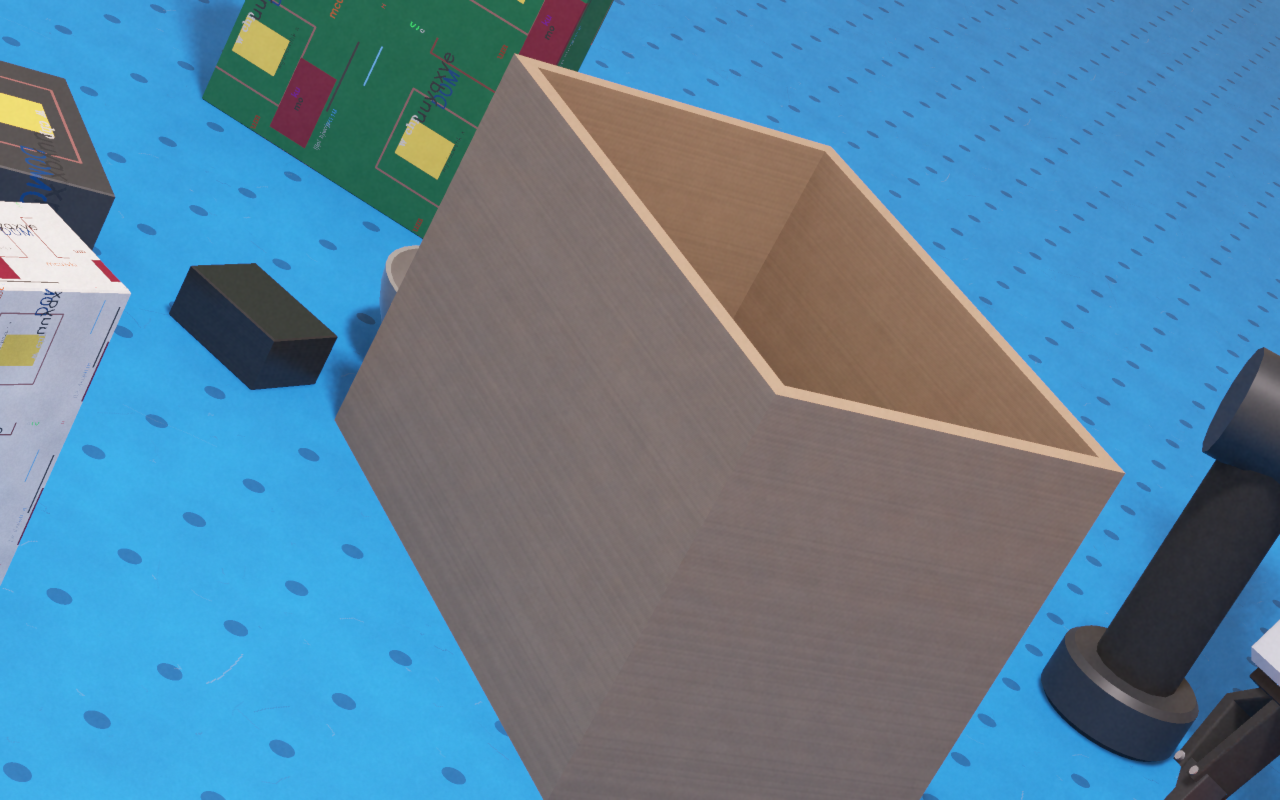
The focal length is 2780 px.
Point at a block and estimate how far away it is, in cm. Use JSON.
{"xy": [252, 325], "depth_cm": 141.8}
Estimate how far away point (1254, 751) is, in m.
1.199
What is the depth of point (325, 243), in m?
1.625
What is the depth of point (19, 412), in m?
1.072
